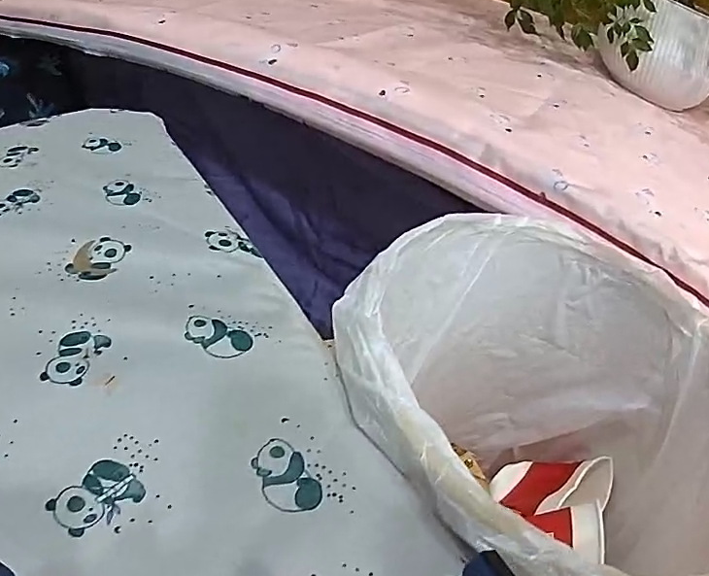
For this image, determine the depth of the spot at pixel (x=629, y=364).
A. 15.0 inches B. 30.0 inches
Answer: A
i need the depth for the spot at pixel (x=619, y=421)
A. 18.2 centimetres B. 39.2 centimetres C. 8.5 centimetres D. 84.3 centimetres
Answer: B
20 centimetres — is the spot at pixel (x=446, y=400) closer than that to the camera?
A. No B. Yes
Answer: A
